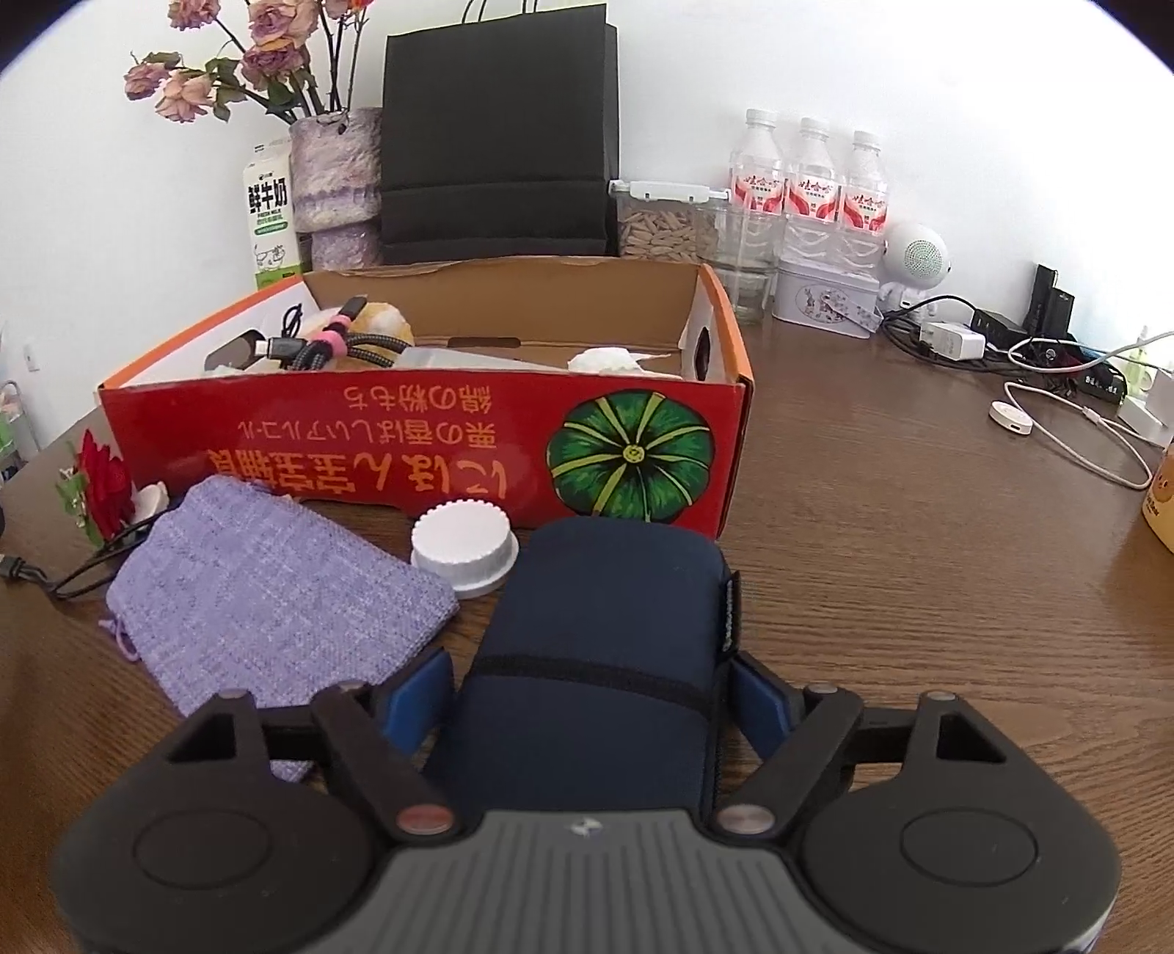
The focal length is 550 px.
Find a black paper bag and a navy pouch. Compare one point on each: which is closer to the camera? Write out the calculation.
Black paper bag: pixel (499, 114), depth ~ 43.3 cm
Navy pouch: pixel (593, 693), depth ~ 11.6 cm
Depths: 11.6 < 43.3
Answer: navy pouch
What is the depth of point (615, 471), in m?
0.20
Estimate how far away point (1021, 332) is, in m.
0.49
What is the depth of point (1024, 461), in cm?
29.7
